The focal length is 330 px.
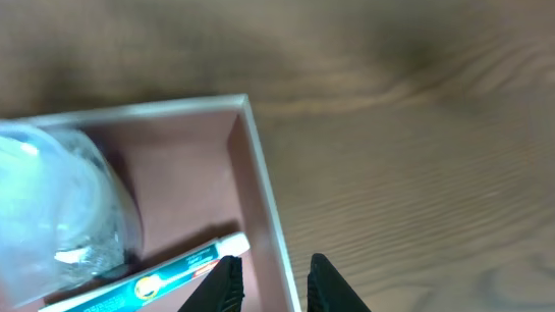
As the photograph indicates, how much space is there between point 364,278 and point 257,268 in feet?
0.329

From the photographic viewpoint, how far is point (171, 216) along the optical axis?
26.4 cm

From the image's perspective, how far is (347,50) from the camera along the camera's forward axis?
0.359 meters

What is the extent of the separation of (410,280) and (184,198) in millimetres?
216

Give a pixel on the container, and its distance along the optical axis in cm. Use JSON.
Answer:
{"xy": [266, 191], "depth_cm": 19.7}

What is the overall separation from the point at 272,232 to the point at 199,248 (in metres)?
0.079

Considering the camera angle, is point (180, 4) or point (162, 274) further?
point (180, 4)

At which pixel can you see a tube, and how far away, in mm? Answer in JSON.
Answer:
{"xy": [143, 287], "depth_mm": 228}

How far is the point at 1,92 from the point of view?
10.09 inches

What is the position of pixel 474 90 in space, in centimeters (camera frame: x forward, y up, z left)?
(39.2, 7.7, -23.0)

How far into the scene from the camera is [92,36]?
289mm

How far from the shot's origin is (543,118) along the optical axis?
409 mm

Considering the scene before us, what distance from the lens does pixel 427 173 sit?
1.120ft

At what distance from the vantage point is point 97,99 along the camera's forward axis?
0.274m

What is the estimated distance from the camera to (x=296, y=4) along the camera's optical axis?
1.177 ft

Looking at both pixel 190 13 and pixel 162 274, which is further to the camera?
pixel 190 13

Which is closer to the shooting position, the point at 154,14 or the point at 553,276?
the point at 154,14

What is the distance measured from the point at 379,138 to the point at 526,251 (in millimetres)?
195

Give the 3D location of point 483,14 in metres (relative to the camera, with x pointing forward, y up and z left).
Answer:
(0.434, 0.184, -0.268)
